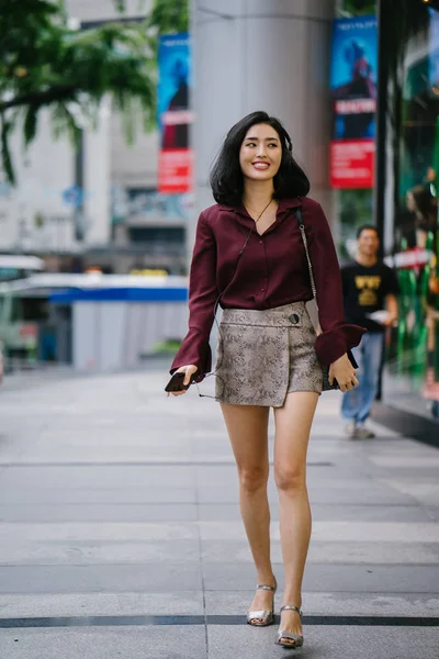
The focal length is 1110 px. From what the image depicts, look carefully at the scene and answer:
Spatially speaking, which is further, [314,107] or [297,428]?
[314,107]

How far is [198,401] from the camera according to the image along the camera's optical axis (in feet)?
47.0

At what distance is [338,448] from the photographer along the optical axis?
9312mm

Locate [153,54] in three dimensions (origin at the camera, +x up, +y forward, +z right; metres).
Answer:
(4.52, 18.30, -1.09)

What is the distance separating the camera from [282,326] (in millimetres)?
4152

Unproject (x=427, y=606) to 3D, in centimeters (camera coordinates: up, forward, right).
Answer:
(-113, 453, 85)

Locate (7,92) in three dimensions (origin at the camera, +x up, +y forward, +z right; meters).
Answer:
(3.97, 18.69, -3.57)

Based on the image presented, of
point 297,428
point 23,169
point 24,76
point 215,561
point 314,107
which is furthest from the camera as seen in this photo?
point 23,169

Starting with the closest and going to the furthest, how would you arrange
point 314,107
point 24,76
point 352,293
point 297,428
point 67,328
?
point 297,428
point 352,293
point 314,107
point 24,76
point 67,328

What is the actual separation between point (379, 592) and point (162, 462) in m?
3.91

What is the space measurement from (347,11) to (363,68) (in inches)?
132

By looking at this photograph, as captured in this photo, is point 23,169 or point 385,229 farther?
point 23,169

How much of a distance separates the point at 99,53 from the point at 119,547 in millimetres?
13555

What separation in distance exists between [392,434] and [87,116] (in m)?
10.0

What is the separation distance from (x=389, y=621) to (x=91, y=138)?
70672 mm

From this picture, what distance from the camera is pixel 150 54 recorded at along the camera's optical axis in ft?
60.0

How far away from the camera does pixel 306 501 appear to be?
4137 mm

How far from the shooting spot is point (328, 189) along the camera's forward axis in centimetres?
1473

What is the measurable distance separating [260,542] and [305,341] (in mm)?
814

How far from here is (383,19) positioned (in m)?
11.8

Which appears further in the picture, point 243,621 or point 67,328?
point 67,328

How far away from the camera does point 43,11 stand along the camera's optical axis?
1642 cm

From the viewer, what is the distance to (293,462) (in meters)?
4.08
